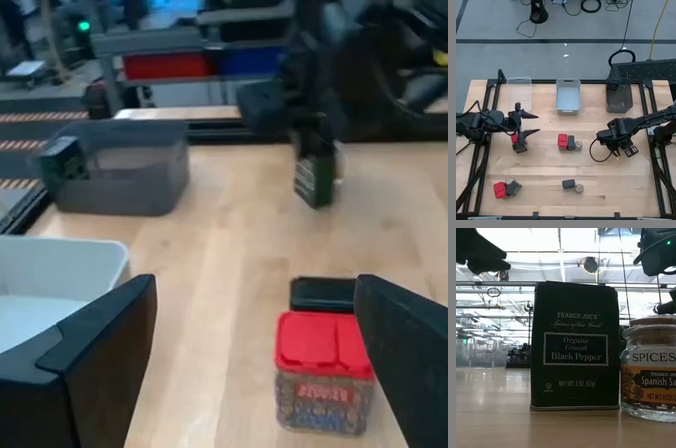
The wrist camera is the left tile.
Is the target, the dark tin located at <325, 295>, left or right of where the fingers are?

Right.

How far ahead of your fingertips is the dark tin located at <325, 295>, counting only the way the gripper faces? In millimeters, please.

160 mm.

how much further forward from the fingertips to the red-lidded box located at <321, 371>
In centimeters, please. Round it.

11 cm.

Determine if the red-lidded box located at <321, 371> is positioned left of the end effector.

No.

